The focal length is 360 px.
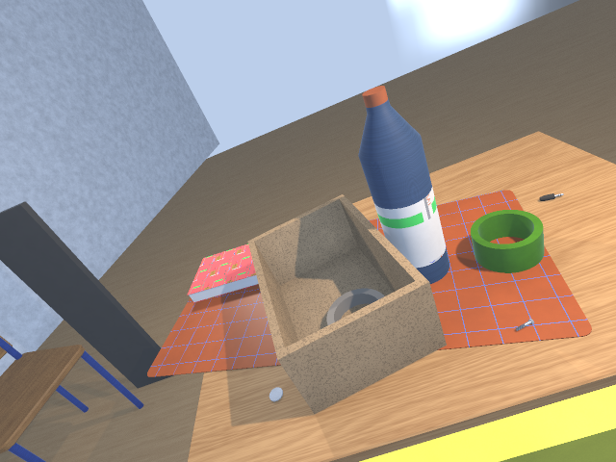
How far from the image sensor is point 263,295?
1.721ft

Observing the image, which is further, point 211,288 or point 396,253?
point 211,288

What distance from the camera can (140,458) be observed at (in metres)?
1.539

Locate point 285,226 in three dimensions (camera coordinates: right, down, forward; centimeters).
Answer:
(-4.2, -0.8, 67.0)

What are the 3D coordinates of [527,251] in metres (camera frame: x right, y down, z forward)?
(0.317, 0.030, 0.519)

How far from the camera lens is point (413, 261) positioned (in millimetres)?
562

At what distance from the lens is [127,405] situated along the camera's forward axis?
181.9cm

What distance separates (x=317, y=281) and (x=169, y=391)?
147.8 cm

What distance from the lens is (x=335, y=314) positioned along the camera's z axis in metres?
0.578

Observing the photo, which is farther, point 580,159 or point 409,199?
point 580,159

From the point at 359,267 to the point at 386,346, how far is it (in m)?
0.237

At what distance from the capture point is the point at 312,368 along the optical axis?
1.439 feet

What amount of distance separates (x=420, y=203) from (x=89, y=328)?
1.699 metres

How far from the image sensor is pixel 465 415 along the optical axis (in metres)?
0.410

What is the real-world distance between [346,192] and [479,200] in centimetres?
206.9

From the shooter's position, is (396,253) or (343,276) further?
(343,276)

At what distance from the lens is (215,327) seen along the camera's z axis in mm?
701
